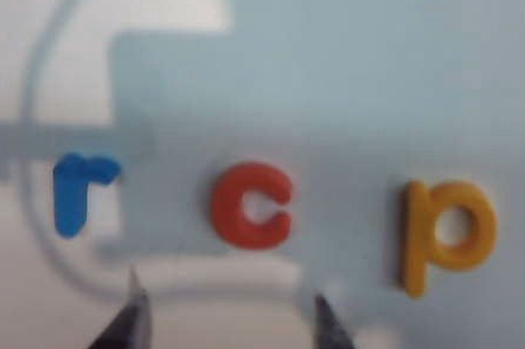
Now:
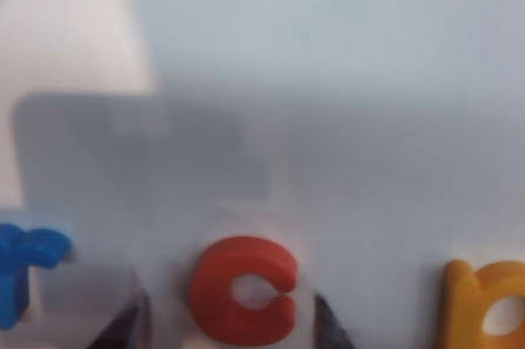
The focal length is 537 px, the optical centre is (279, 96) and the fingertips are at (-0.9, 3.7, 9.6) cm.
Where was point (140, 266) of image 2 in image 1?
[176, 185]
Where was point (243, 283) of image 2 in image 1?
[252, 199]
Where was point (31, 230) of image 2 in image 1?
[91, 158]
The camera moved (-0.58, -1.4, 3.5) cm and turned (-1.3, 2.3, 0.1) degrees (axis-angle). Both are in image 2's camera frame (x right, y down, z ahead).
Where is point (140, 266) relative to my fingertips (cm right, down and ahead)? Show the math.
In image 1: (176, 185)
Lens distortion: small
Without the rotation = (176, 185) rotated by (1.3, -2.3, -0.1) degrees = (154, 173)
Parallax in y = 173 - 266 = -93 px
Pixels from centre = 173 - 96 = 77 px
Depth = (focal length × move down - pixels from centre × move ahead) / parallax = (537 × (-1.4) - 77 × 3.5) / (-93) = (-751.8 - 269.5) / (-93) = -1021.3 / (-93) = 11.0 cm
Right of the camera = (x - centre x) × depth / focal length = (140 - 279) × 11.0 / 537 = -2.8 cm
Down from the camera = (y - centre y) × depth / focal length = (266 - 96) × 11.0 / 537 = 3.5 cm
From the fingertips = (right, down, depth) - fingertips = (-2.8, 3.5, 11.0) - (-0.9, 3.7, 9.6) = (-1.9, -0.2, 1.4) cm
If I closed now, would that point be between the fingertips? maybe
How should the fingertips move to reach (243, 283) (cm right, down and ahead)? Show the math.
In image 1: (252, 199)
Lens distortion: small
Without the rotation = (252, 199) rotated by (1.3, -2.3, -0.1) degrees = (231, 187)
Parallax in y = 187 - 283 = -96 px
Pixels from centre = 187 - 96 = 91 px
Depth = (focal length × move down - pixels from centre × move ahead) / parallax = (537 × (-1.4) - 91 × 3.5) / (-96) = (-751.8 - 318.5) / (-96) = -1070.3 / (-96) = 11.1 cm
Right of the camera = (x - centre x) × depth / focal length = (243 - 279) × 11.1 / 537 = -0.7 cm
Down from the camera = (y - centre y) × depth / focal length = (283 - 96) × 11.1 / 537 = 3.9 cm
From the fingertips = (right, down, depth) - fingertips = (-0.7, 3.9, 11.1) - (-0.9, 3.7, 9.6) = (0.2, 0.2, 1.5) cm
If I closed now, would that point be between the fingertips? maybe
